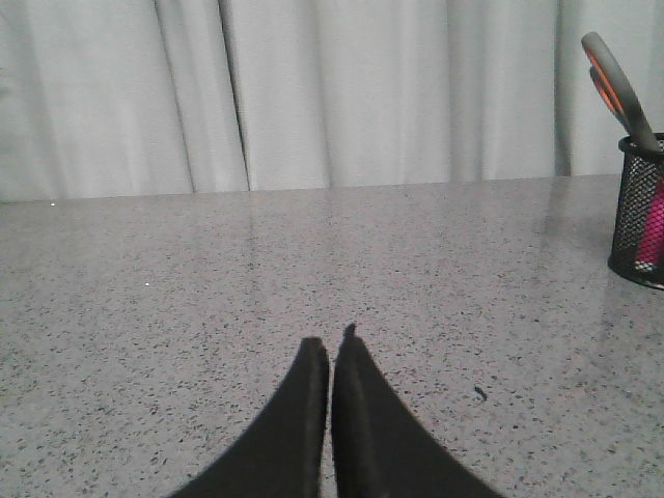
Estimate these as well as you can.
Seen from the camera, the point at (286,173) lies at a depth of 26.1 in.
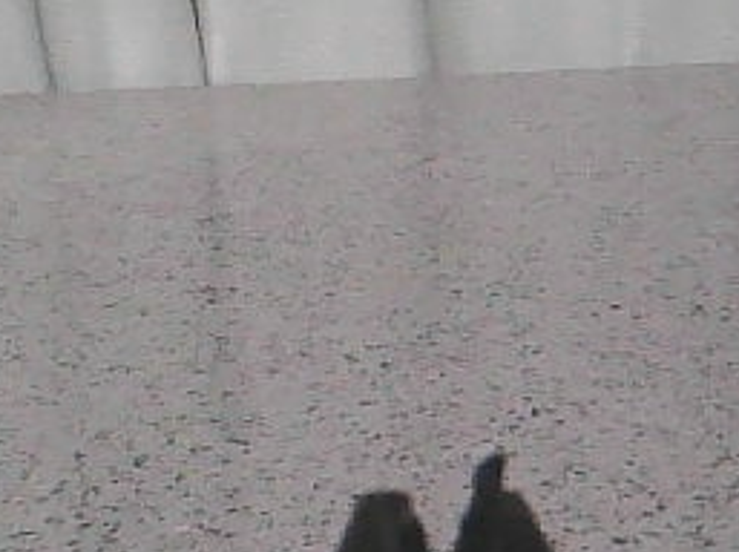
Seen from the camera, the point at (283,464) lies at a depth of 13.5 in.
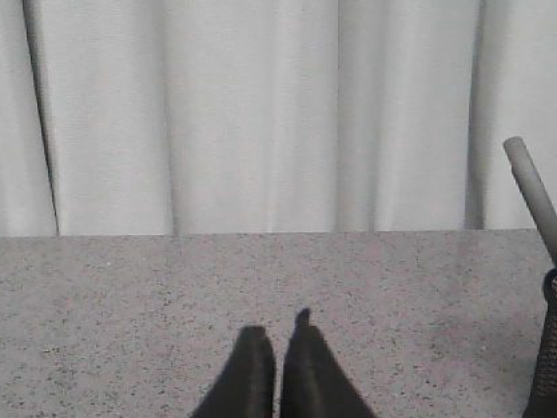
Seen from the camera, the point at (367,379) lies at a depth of 17.4 in.
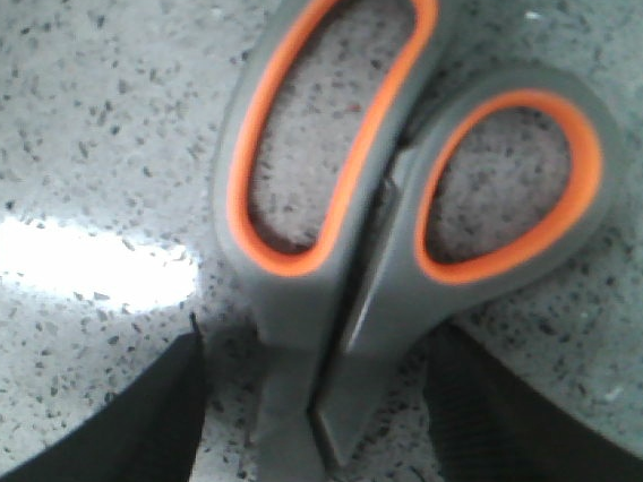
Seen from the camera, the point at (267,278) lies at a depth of 4.5 in.
